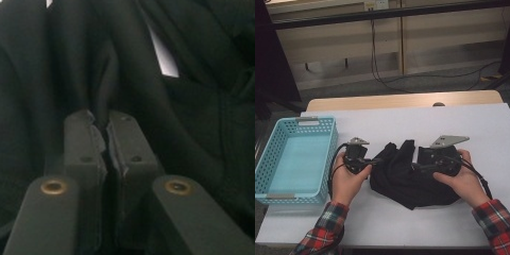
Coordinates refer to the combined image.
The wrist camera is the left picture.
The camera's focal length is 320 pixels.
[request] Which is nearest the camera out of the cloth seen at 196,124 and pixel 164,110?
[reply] pixel 164,110
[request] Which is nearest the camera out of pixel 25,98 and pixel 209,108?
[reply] pixel 25,98
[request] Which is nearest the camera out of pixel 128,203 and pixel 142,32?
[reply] pixel 128,203
